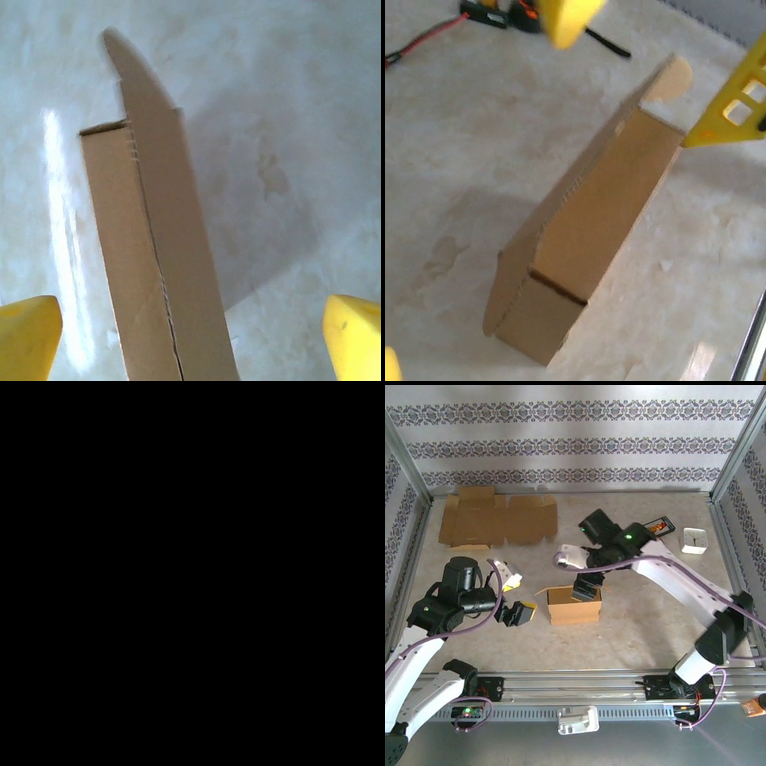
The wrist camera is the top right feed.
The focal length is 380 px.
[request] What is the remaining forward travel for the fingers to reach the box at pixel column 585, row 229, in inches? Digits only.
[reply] 4.4
